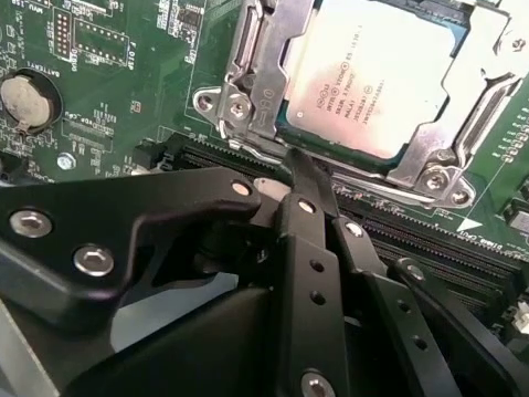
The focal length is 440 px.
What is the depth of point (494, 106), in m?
0.131
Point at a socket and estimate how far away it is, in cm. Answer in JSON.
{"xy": [253, 48], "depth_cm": 13.5}
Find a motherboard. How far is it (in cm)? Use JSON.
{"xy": [109, 60], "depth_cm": 15.4}
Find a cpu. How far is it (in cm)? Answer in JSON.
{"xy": [379, 74], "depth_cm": 12.9}
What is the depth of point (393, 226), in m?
0.163
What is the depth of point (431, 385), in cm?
7.6
